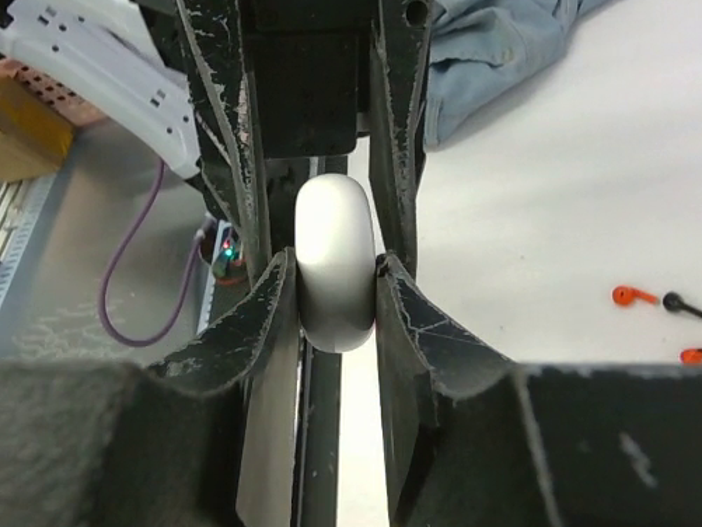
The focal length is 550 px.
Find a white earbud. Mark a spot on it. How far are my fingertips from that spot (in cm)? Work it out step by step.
Where the fingertips would meet: pixel (340, 264), depth ≈ 14.9 cm
White earbud: pixel (334, 217), depth ≈ 13.3 cm
Ahead = object depth − fingertip depth = 13.3 − 14.9 = -1.6 cm
Right of the fingertips ≈ -0.1 cm
Down from the fingertips ≈ -1.3 cm
Straight-line distance = √(ahead² + right² + down²) = √((-1.6)² + (-0.1)² + (-1.3)²) = 2.1 cm
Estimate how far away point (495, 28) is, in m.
0.604
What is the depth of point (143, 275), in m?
0.670
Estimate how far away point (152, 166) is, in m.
0.784
